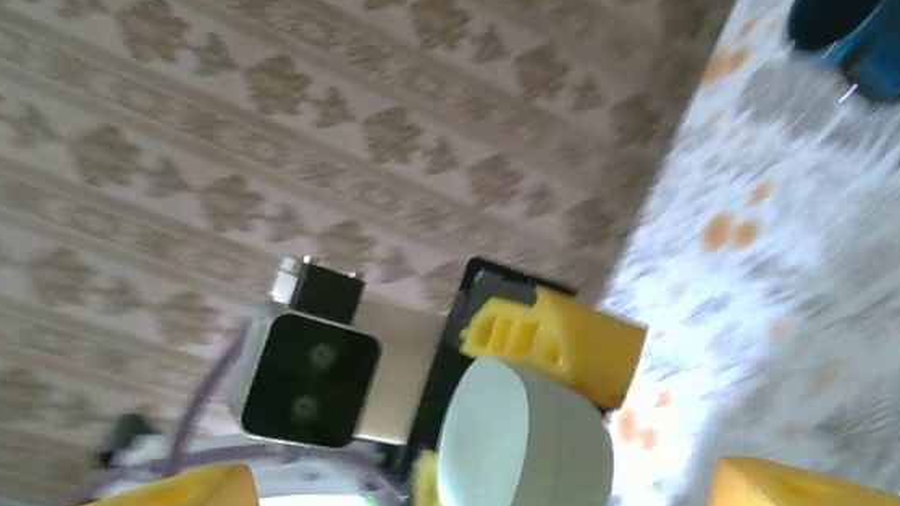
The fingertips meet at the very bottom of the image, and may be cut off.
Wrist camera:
The sideways correction needed to align the end effector with the case at (524,461) is 1 cm to the right.
Looking down the gripper's axis, the fingertips are behind the case at (524,461) by 3 cm.
